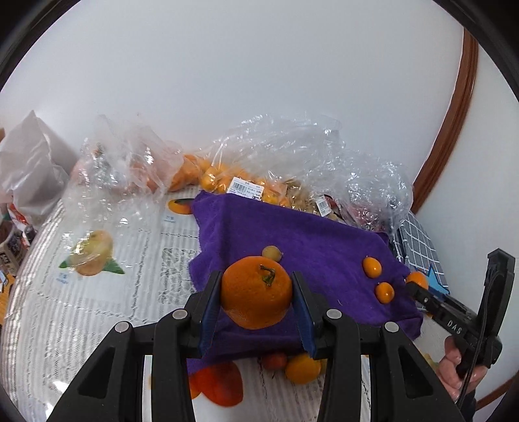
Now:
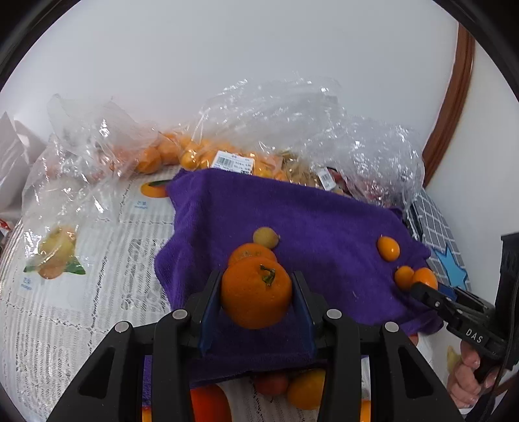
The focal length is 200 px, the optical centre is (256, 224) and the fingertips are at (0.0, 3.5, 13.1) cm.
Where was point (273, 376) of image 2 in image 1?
[275, 354]
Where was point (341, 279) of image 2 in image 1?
[329, 289]
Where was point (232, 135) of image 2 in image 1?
[246, 163]
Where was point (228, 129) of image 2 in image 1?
[242, 157]
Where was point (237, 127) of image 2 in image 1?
[250, 156]
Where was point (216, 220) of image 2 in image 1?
[234, 238]
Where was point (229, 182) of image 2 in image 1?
[244, 207]
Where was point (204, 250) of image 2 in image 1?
[225, 260]
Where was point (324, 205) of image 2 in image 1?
[319, 229]
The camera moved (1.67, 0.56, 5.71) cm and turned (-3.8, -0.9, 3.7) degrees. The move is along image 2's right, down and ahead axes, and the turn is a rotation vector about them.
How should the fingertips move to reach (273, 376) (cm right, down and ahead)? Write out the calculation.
In image 1: (275, 354)
Lens distortion: too large to triangulate
Depth ≈ 10.4 cm
Right of the camera ≈ 1.1 cm
Down from the camera ≈ 10.0 cm
Offset = (right, down, depth) - fingertips = (1.1, 10.0, 10.4) - (0.0, 3.5, 13.1) = (1.1, 6.5, -2.7) cm
Would closing now pinch that exact spot? no
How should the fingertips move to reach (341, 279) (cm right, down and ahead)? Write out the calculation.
In image 1: (329, 289)
Lens distortion: small
Corrected for the turn = (329, 289) rotated by (3.8, 0.9, -3.7) degrees = (335, 270)
Disparity in y = 270 - 279 = -9 px, too small to triangulate
Depth ≈ 20.2 cm
Right of the camera ≈ 9.5 cm
Down from the camera ≈ 6.0 cm
Offset = (right, down, depth) - fingertips = (9.5, 6.0, 20.2) - (0.0, 3.5, 13.1) = (9.5, 2.5, 7.1) cm
Would closing now pinch that exact spot? no
